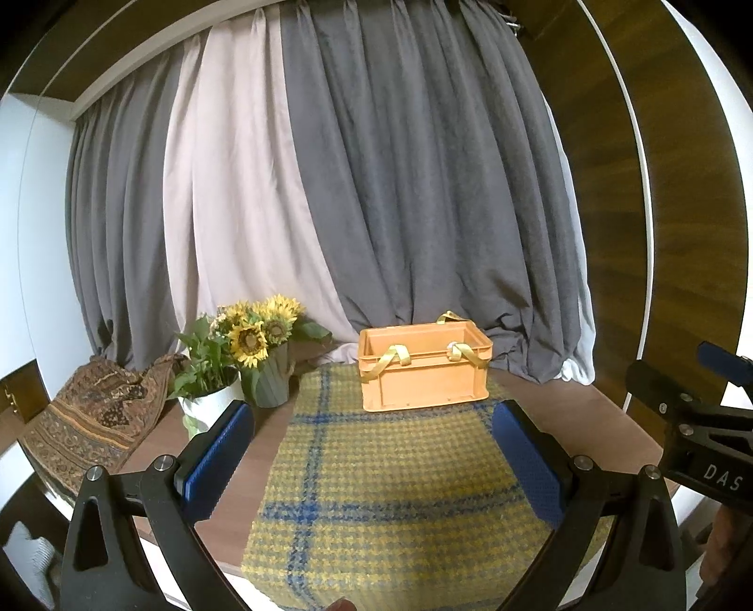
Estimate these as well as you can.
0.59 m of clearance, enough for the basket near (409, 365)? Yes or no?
yes
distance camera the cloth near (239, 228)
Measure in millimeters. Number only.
692
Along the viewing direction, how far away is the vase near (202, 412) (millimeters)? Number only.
437
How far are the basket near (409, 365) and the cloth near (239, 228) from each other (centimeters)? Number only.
56.0
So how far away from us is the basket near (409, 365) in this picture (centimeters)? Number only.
58.4
